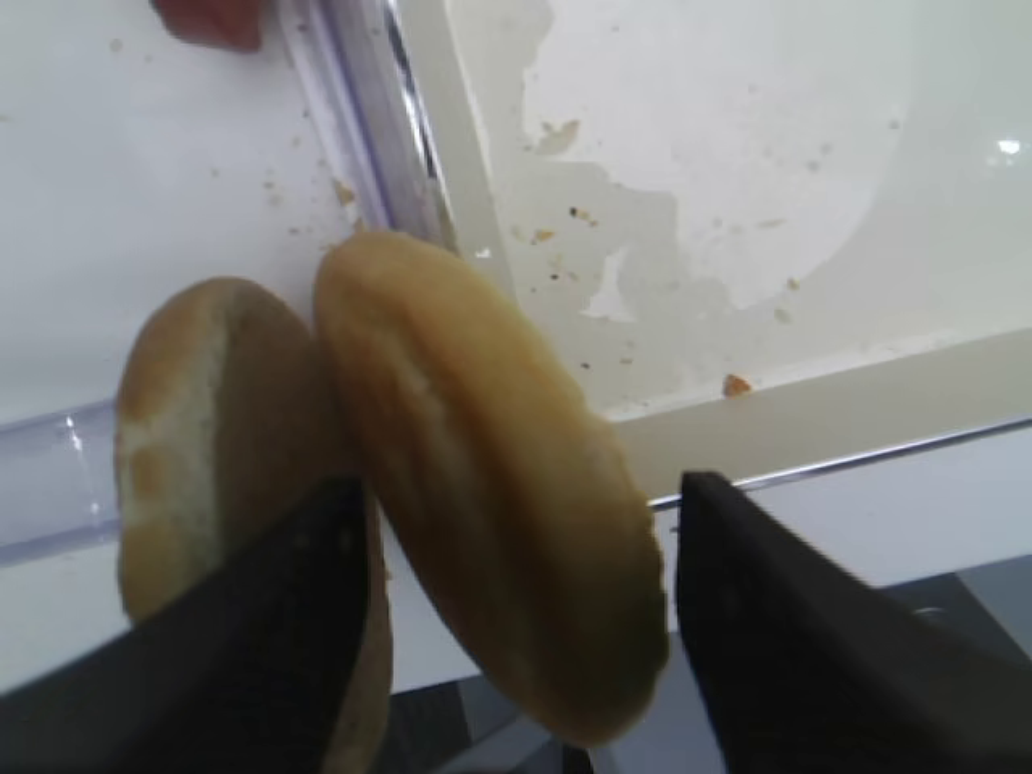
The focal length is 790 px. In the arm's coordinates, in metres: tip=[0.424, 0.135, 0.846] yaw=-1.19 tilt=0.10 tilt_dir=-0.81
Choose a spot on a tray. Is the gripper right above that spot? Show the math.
Tray: pixel (839, 395)
Going straight down, the gripper lands at: (524, 532)
Gap right in the picture ≈ 0.082 m
Gap up in the picture ≈ -0.006 m, after correcting for the viewing angle (in raw pixels, the point is above the landing spot)
Picture right, in the arm's axes = (cos(yaw), sin(yaw)) = (cos(-1.19), sin(-1.19)) = (0.372, -0.928)
Picture up, in the arm's axes = (-sin(yaw), cos(yaw)) = (0.928, 0.372)
Move = gap right * picture right + gap up * picture up = 0.082 * (0.372, -0.928) + (-0.006) * (0.928, 0.372) = (0.025, -0.078) m
Target = tip + move = (0.424, 0.135) + (0.025, -0.078) = (0.449, 0.057) m
Length of the move = sqrt(0.025^2 + (-0.078)^2) = 0.082 m
Lined up (within 0.02 m)? 0.082 >= 0.02, so no
